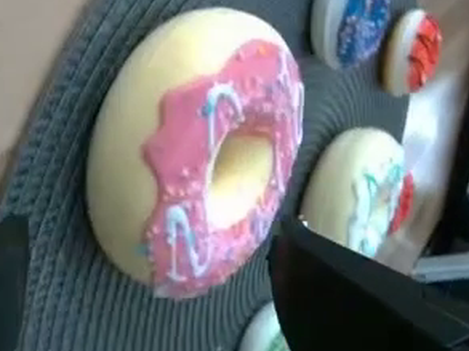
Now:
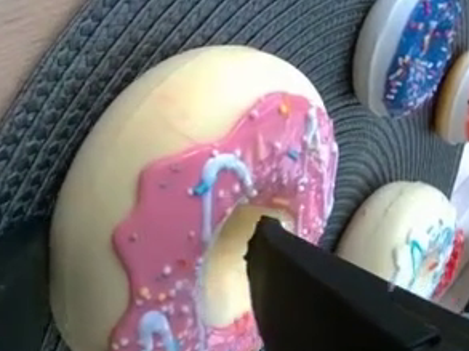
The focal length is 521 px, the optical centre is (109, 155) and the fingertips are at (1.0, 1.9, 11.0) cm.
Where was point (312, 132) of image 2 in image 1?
[283, 72]
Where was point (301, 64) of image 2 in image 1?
[270, 25]
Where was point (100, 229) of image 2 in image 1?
[132, 142]
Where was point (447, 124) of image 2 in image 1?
[391, 77]
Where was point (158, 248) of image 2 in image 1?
[177, 155]
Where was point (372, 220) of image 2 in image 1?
[334, 159]
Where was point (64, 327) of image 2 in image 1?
[106, 232]
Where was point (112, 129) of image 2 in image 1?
[136, 74]
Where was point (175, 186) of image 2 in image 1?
[187, 108]
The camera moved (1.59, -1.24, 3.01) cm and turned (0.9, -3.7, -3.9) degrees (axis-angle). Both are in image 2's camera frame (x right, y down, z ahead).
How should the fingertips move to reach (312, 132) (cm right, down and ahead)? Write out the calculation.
Same point in image 1: (283, 72)
Lens distortion: small
Without the rotation = (283, 72) rotated by (-0.9, 3.7, 3.9) degrees = (326, 92)
Disparity in y = 92 - 132 = -40 px
Pixels from centre = 92 - 155 = -63 px
Depth = (focal length × move down - pixels from centre × move ahead) / disparity = (521 × (-1.24) - (-63) × 3.01) / (-40) = (-646.04 - (-189.63)) / (-40) = -456.41 / (-40) = 11.4 cm
Right of the camera = (x - centre x) × depth / focal length = (312 - 109) × 11.4 / 521 = 4.4 cm
Down from the camera = (y - centre y) × depth / focal length = (132 - 155) × 11.4 / 521 = -0.5 cm
From the fingertips = (right, down, depth) - fingertips = (4.4, -0.5, 11.4) - (1.0, 1.9, 11.0) = (3.4, -2.4, 0.4) cm
Between the fingers? no
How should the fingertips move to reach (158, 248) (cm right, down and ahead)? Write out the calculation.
Same point in image 1: (177, 155)
Lens distortion: small
Without the rotation = (177, 155) rotated by (-0.9, 3.7, 3.9) degrees = (211, 169)
Disparity in y = 169 - 248 = -79 px
Pixels from centre = 169 - 155 = 14 px
Depth = (focal length × move down - pixels from centre × move ahead) / disparity = (521 × (-1.24) - 14 × 3.01) / (-79) = (-646.04 - 42.14) / (-79) = -688.18 / (-79) = 8.7 cm
Right of the camera = (x - centre x) × depth / focal length = (158 - 109) × 8.7 / 521 = 0.8 cm
Down from the camera = (y - centre y) × depth / focal length = (248 - 155) × 8.7 / 521 = 1.6 cm
From the fingertips = (right, down, depth) - fingertips = (0.8, 1.6, 8.7) - (1.0, 1.9, 11.0) = (-0.2, -0.3, -2.3) cm
Between the fingers? maybe
